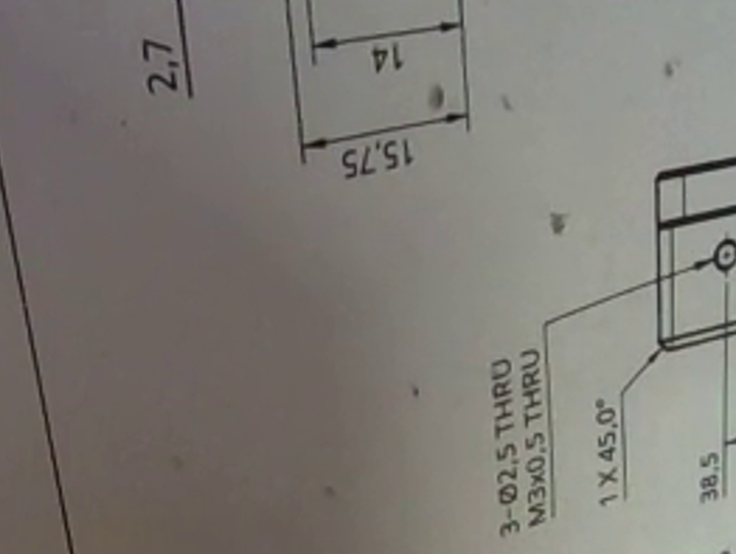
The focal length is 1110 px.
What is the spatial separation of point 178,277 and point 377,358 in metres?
0.02

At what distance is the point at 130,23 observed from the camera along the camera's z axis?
0.07m

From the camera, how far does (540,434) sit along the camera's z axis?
0.324ft

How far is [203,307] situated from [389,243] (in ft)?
0.05

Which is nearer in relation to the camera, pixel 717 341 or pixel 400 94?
pixel 400 94

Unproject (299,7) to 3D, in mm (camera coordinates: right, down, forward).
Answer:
(-5, -19, 81)

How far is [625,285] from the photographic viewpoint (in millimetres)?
100

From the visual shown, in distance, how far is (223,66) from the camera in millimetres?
78

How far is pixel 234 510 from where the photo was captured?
0.280 ft

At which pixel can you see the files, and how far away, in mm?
(372, 229), 86 mm

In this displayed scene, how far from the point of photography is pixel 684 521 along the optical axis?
0.365 feet

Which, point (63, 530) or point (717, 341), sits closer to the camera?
point (63, 530)

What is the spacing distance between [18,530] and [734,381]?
0.07m

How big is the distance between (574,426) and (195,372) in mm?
37

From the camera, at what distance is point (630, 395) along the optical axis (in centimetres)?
10.3

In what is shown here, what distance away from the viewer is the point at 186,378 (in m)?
0.08

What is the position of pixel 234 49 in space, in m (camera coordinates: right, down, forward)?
(-0.010, -0.016, 0.079)
